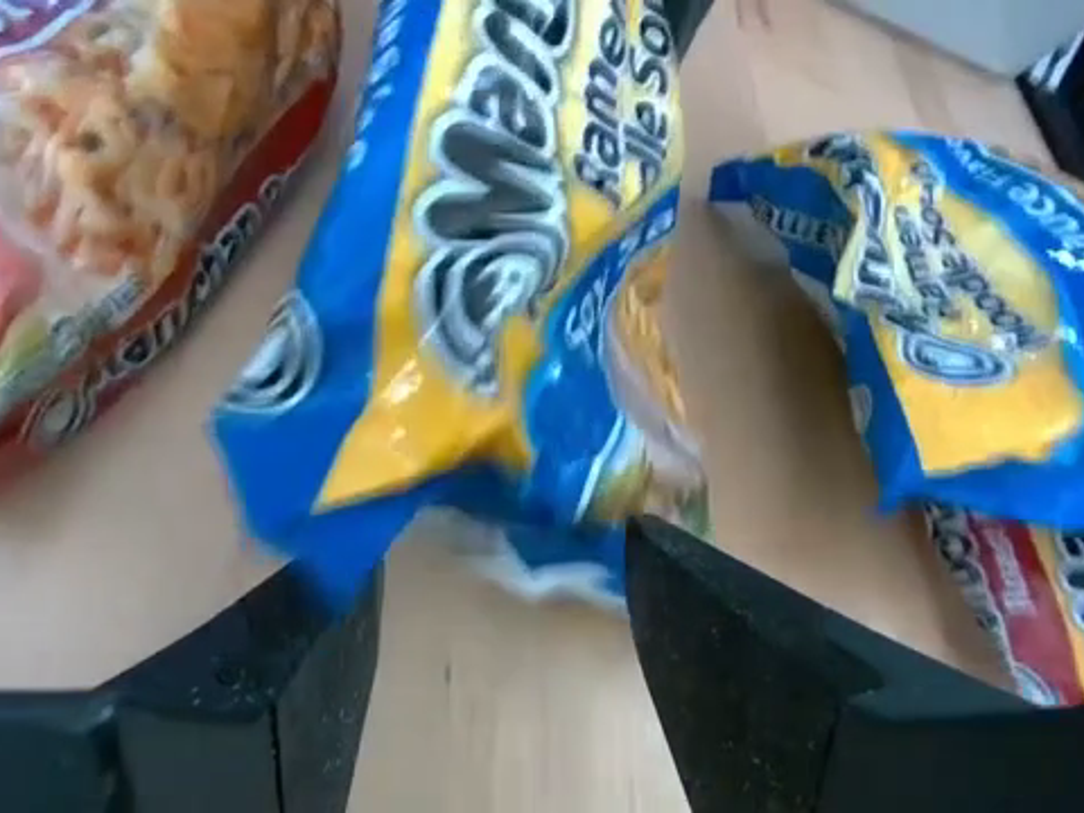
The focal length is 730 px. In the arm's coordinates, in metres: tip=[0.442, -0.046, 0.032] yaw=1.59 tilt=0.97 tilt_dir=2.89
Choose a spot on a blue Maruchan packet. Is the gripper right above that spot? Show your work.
Blue Maruchan packet: at (972, 267)
Going straight down, the gripper lands at: (501, 541)
Error right in the image ≈ 0.126 m
Error up in the image ≈ 0.084 m
Image right, in the arm's axes = (cos(yaw), sin(yaw)) = (cos(1.59), sin(1.59)) = (-0.019, 1.000)
Image up, in the arm's axes = (-sin(yaw), cos(yaw)) = (-1.000, -0.019)
Move = error right * image right + error up * image up = 0.126 * (-0.019, 1.000) + 0.084 * (-1.000, -0.019) = (-0.086, 0.124) m
New position = tip + move = (0.442, -0.046) + (-0.086, 0.124) = (0.356, 0.078) m
Distance to move = sqrt((-0.086)^2 + 0.124^2) = 0.151 m
Lined up (within 0.02 m)? 0.151 >= 0.02, so no
